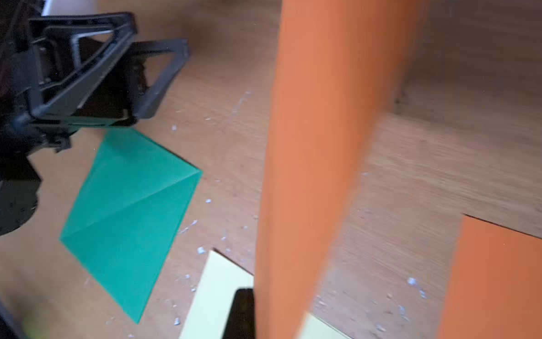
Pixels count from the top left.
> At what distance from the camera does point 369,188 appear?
Around 30.4 cm.
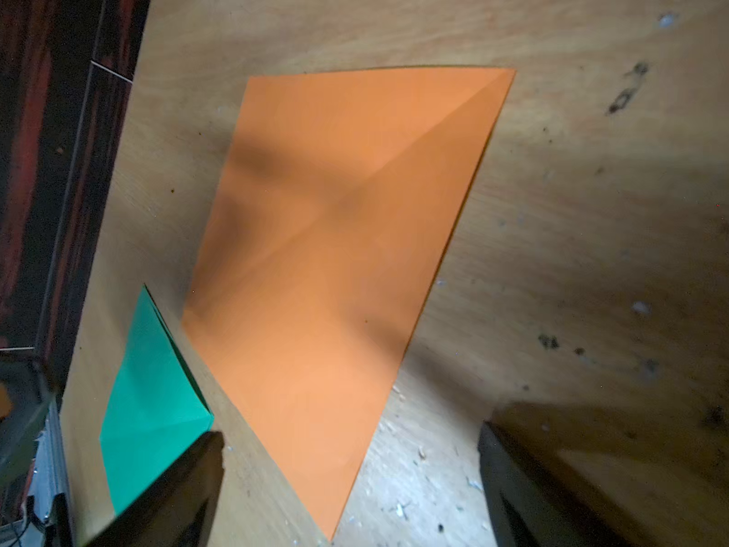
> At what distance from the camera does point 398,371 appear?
Around 12.1 cm.
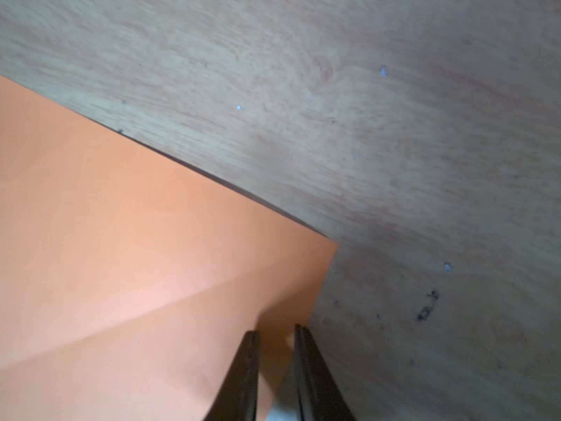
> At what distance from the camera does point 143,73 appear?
Around 11.0 cm.
